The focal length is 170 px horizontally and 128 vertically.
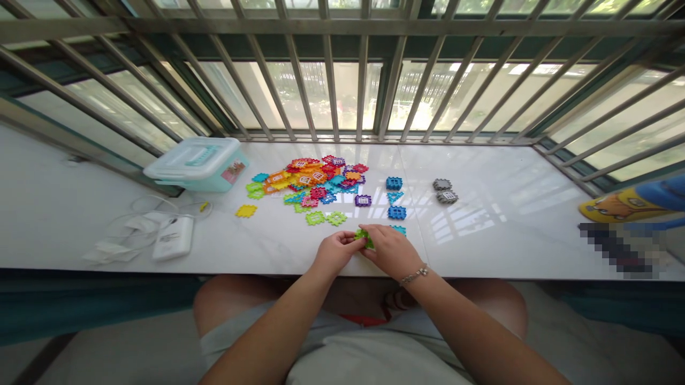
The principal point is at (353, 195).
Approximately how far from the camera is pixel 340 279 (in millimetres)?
946

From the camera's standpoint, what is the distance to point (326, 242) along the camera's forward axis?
37.7cm

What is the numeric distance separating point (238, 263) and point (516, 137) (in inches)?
47.19

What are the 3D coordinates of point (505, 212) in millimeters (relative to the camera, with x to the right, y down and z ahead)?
(889, 132, 967)

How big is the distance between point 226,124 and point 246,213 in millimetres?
614

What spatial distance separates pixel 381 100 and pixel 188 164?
0.71 metres

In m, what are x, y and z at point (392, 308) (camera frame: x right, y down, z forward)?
(0.183, 0.690, 0.761)

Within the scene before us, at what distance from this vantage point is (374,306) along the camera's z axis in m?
0.77

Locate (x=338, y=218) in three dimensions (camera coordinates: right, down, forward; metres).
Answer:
(-0.044, 0.091, 0.491)

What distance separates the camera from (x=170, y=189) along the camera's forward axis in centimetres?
54.0

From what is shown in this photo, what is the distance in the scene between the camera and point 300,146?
0.77m

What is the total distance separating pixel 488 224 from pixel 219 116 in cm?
164.0

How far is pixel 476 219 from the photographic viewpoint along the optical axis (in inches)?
46.26

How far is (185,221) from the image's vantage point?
1.537 ft

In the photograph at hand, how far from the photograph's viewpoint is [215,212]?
1.687ft

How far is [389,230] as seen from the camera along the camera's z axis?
35.6 cm

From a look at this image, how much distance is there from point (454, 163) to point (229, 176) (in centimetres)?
102.5
